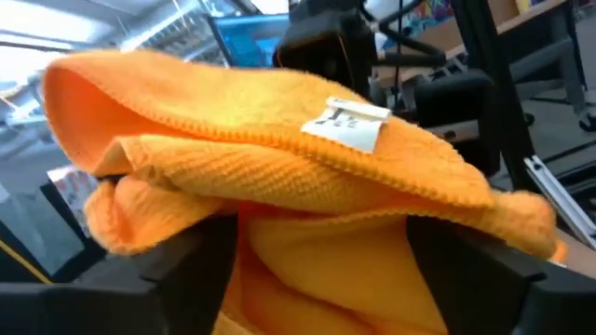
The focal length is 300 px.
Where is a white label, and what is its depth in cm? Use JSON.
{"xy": [348, 129], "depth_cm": 7.9}
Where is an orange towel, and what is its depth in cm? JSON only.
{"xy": [187, 126], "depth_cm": 7.9}
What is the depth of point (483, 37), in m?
0.435
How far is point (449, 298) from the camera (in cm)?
8.5
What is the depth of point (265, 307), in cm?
10.2
